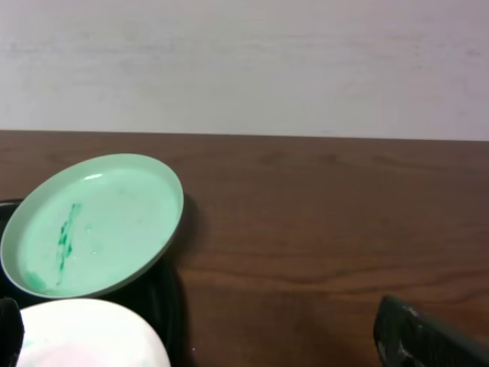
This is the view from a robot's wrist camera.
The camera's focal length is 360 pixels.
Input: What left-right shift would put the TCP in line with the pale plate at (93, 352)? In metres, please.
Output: left 0.071 metres
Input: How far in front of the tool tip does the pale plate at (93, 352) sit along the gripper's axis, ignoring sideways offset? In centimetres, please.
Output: about 11.4 centimetres
